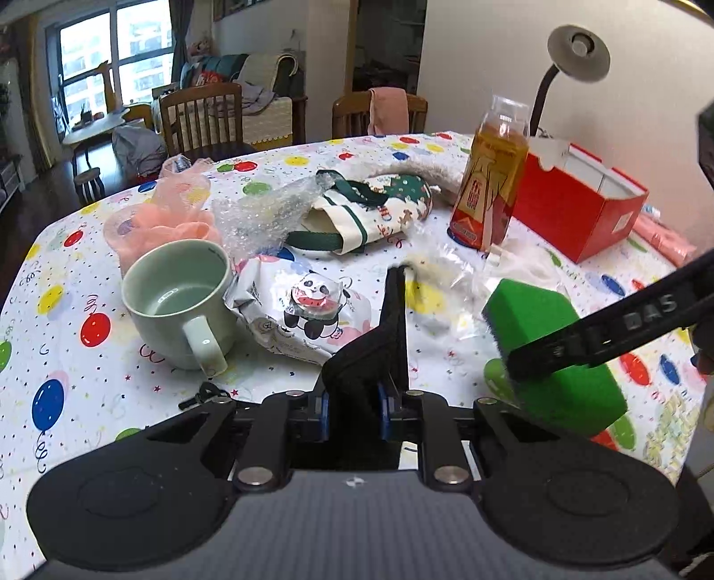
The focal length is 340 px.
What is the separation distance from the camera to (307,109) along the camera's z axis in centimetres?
186.3

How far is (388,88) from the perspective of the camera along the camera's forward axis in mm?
1053

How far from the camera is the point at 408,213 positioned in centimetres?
36.9

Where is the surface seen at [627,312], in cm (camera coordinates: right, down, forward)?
(11.4, 0.7, 10.4)

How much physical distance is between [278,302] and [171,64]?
15.131 feet

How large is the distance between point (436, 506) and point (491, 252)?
345 millimetres

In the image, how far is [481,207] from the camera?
0.345 m

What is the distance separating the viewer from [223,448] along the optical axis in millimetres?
73

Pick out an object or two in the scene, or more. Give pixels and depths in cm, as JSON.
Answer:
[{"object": "Christmas-print cloth bag", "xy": [379, 210], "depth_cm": 35.2}, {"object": "open red box", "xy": [580, 205], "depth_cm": 34.3}, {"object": "desk lamp", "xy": [576, 49], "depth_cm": 41.8}, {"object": "pink bath pouf", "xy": [179, 223], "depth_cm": 25.8}, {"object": "panda wipes pack", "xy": [308, 312], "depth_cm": 24.5}, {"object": "green mug", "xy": [179, 299], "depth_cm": 24.9}]

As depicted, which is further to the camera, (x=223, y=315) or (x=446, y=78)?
(x=446, y=78)

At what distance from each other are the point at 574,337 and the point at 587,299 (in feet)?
0.900

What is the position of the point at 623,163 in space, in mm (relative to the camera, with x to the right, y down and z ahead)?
(731, -356, 630)

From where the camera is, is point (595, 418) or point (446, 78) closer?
point (595, 418)

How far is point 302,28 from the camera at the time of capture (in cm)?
153.6

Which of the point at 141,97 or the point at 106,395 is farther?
the point at 141,97

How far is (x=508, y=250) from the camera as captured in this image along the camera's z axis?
0.367 m

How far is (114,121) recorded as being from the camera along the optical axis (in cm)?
216.6

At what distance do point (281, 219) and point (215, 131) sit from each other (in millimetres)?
1527
